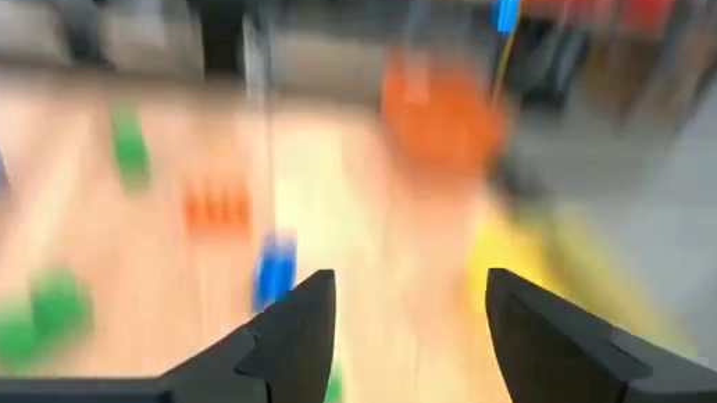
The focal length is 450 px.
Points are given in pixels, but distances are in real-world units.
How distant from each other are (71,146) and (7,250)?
15.9 centimetres

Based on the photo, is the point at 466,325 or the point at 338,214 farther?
the point at 338,214

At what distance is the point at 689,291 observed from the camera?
6.205ft

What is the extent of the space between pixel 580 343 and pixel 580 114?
11.873ft

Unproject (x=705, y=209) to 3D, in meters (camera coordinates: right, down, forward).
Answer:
(1.972, 0.043, 2.496)

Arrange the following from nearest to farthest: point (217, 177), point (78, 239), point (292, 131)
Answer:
point (78, 239), point (217, 177), point (292, 131)

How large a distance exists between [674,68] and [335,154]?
3.344m

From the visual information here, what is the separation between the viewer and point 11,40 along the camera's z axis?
1.997ft

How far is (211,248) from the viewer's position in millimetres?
425

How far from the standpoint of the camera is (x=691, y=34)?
285.6cm

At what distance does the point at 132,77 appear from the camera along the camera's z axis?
616 millimetres

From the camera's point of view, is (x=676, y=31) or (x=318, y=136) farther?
(x=676, y=31)

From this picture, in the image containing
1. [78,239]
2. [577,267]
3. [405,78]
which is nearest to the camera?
[78,239]

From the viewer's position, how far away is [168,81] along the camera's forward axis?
630mm

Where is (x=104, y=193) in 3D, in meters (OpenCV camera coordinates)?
(-0.252, -0.007, 0.449)

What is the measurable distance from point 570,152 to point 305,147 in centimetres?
254.1

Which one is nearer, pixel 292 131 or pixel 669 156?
pixel 292 131

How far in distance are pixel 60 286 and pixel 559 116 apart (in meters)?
3.264

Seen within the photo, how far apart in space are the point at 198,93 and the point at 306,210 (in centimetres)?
28.2

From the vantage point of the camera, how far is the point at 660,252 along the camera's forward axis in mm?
2081

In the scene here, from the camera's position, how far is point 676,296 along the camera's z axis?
1.847m

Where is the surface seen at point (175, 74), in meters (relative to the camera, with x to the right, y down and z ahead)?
(-0.255, -0.177, 0.632)

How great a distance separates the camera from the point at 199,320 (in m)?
0.362
